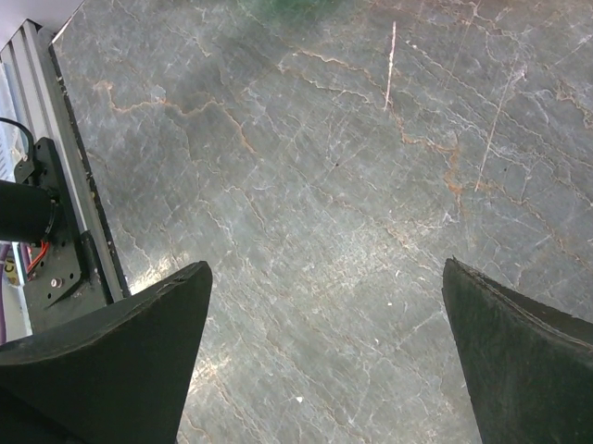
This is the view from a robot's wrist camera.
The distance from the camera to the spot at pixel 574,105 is 225mm.
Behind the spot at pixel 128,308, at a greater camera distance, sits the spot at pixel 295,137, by 224mm.
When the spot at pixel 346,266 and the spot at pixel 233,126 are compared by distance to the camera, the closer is the spot at pixel 346,266.
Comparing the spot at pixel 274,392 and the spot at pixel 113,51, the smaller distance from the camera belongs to the spot at pixel 274,392.
